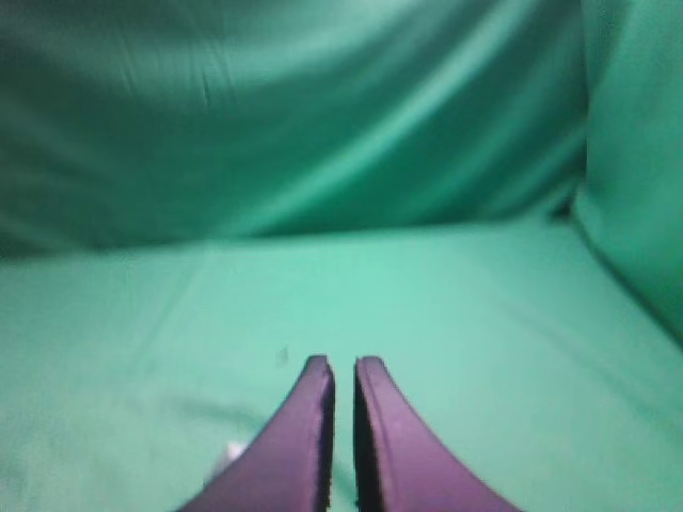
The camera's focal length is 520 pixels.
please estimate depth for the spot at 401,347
roughly 0.550 meters
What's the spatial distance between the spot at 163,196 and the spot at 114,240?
roughly 0.119 meters
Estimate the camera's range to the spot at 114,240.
roughly 0.822 meters
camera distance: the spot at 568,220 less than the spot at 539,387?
no
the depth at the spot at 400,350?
roughly 0.545 meters
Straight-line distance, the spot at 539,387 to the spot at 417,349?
roughly 0.122 meters
